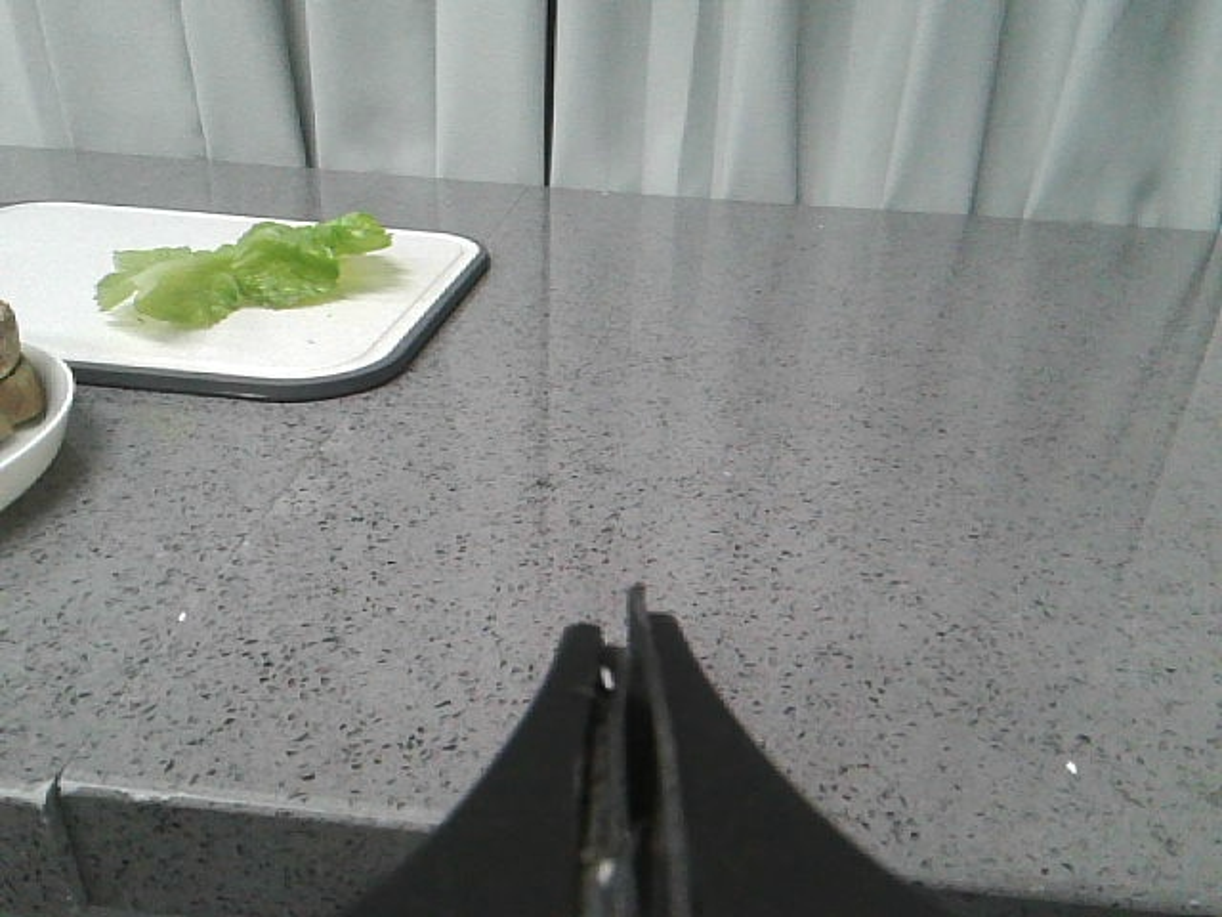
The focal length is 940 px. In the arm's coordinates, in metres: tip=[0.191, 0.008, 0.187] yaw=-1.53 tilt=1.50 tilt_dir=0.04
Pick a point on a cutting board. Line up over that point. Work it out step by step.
Cutting board: pixel (344, 335)
Where the gripper would land: below the picture
Offset right in the picture ≈ -0.122 m
Offset up in the picture ≈ 0.309 m
Picture right, in the arm's axes = (cos(yaw), sin(yaw)) = (cos(-1.53), sin(-1.53)) = (0.041, -0.999)
Picture up, in the arm's axes = (-sin(yaw), cos(yaw)) = (0.999, 0.041)
Move = offset right × picture right + offset up × picture up = -0.122 × (0.041, -0.999) + 0.309 × (0.999, 0.041) = (0.304, 0.135) m
New position = tip + move = (0.191, 0.008) + (0.304, 0.135) = (0.495, 0.143) m
Distance to move = √(0.304² + 0.135²) = 0.333 m
Already lined up (within 0.02 m)? 0.333 ≥ 0.02, so no
